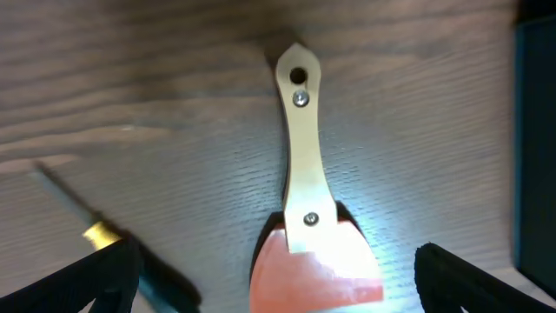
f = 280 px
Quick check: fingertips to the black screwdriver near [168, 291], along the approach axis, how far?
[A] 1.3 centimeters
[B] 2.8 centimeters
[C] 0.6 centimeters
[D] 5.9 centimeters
[D]
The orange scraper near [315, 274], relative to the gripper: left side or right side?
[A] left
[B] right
[B]
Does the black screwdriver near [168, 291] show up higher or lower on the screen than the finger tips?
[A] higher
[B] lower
[B]
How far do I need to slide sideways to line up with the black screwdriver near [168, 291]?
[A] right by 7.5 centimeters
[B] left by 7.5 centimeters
[B]
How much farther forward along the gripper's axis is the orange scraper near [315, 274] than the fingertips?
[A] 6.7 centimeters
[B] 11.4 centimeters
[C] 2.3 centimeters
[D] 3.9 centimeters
[A]
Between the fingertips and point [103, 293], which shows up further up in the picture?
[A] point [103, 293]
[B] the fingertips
[B]
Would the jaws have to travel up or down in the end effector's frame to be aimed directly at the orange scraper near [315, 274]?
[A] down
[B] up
[A]
